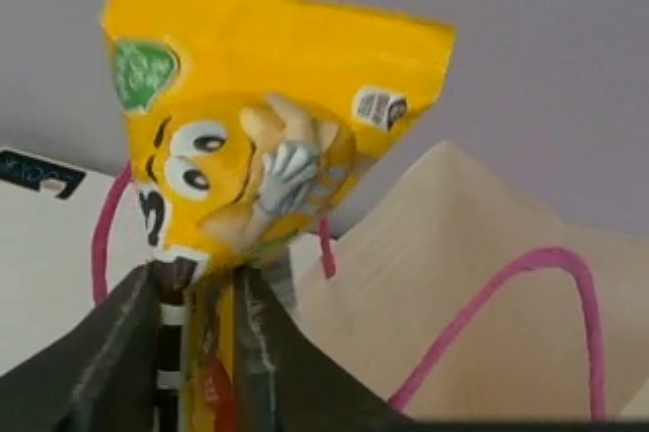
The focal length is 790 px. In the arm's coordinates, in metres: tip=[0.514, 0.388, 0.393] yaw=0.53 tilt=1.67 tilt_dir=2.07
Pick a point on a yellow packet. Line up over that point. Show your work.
Yellow packet: pixel (261, 95)
Where the gripper would land: (195, 287)
Gap right in the picture ≈ 0.020 m
Gap up in the picture ≈ 0.011 m
Picture right, in the arm's axes = (cos(yaw), sin(yaw)) = (cos(0.53), sin(0.53)) = (0.863, 0.506)
Picture up, in the arm's axes = (-sin(yaw), cos(yaw)) = (-0.506, 0.863)
Move = gap right × picture right + gap up × picture up = 0.020 × (0.863, 0.506) + 0.011 × (-0.506, 0.863) = (0.012, 0.020) m
Target = tip + move = (0.514, 0.388) + (0.012, 0.020) = (0.526, 0.408) m
Distance to move = √(0.012² + 0.020²) = 0.023 m
Lined up to begin with (within 0.02 m)? 0.023 ≥ 0.02, so no
